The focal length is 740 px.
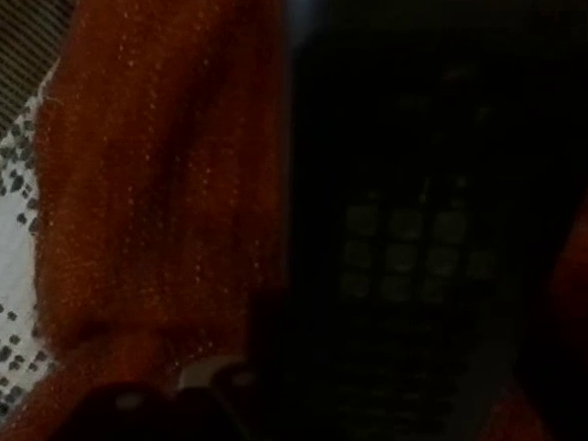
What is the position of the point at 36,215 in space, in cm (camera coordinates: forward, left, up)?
(30.5, 10.7, 0.2)

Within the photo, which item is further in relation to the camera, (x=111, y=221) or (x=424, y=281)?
(x=111, y=221)

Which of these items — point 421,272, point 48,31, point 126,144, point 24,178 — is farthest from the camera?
point 48,31

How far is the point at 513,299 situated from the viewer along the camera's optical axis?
13.5 centimetres

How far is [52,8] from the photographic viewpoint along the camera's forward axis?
43.7 centimetres

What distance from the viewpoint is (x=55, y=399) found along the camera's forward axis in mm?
262

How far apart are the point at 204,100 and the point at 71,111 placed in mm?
69

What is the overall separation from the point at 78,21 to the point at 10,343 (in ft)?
0.455

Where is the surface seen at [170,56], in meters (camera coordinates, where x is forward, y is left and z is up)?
(0.242, 0.041, 0.053)

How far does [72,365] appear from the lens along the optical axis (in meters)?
0.264

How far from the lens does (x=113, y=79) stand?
0.911ft

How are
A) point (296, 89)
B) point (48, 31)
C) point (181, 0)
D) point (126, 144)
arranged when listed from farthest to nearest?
point (48, 31), point (181, 0), point (126, 144), point (296, 89)

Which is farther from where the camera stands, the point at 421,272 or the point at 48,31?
the point at 48,31

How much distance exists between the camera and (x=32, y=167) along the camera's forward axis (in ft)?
1.020

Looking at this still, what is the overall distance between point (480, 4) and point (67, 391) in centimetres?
21.3

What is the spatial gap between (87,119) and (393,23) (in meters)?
0.197

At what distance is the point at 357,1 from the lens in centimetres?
10.1

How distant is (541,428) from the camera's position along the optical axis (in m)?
0.226

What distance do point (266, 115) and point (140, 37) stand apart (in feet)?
0.210

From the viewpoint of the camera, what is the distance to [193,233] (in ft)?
0.805

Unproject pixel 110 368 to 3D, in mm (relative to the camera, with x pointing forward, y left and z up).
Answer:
(255, 65, -52)

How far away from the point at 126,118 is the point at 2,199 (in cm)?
10.8

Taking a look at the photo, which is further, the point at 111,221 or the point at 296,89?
the point at 111,221
